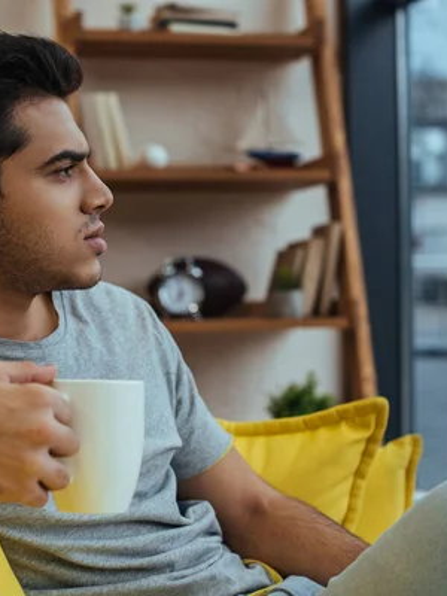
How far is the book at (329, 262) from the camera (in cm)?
358.6
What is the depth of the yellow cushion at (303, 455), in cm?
187.1
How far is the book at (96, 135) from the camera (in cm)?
351.0
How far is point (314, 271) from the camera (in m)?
3.590
